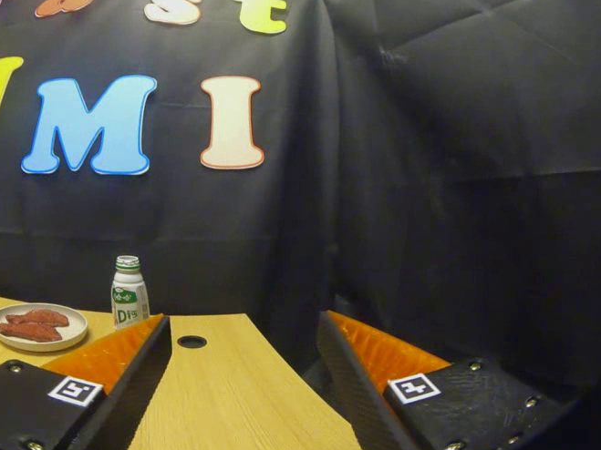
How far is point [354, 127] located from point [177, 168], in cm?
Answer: 49.0
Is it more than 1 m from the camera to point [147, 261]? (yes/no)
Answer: no
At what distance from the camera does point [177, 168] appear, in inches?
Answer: 26.3
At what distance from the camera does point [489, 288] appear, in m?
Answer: 0.450
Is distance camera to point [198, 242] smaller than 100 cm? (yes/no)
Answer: yes
